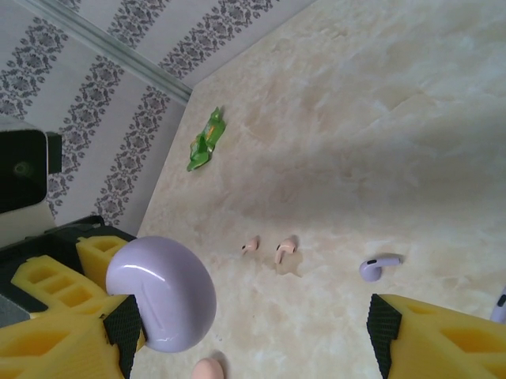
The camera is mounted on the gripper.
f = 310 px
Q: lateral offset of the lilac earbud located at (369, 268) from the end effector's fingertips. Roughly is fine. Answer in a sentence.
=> The lateral move that lines the hand up with the lilac earbud located at (369, 268) is 0.09 m right.
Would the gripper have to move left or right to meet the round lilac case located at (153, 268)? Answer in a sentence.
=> To bring the tool in line with the round lilac case, nudge it left.
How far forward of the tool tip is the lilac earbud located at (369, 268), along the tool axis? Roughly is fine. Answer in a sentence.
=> The approach-axis offset between the TCP and the lilac earbud located at (369, 268) is 0.12 m.
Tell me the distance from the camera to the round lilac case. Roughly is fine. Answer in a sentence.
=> From where the picture was taken, the round lilac case is about 0.11 m away.
